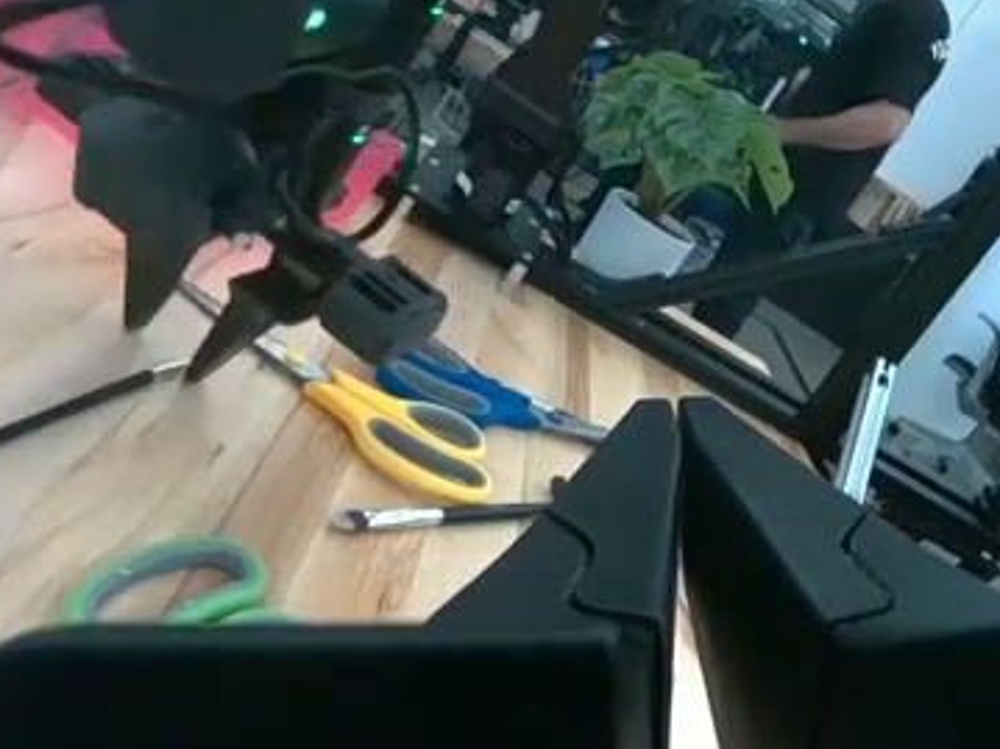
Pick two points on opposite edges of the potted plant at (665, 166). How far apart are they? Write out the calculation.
Real size ≈ 17.5 cm
Edges: (600, 162), (786, 174)
Size in pixels = √((786 − 600)² + (174 − 162)²) = 186 px
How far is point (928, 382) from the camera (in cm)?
361.2
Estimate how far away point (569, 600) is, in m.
0.060
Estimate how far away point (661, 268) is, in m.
0.838
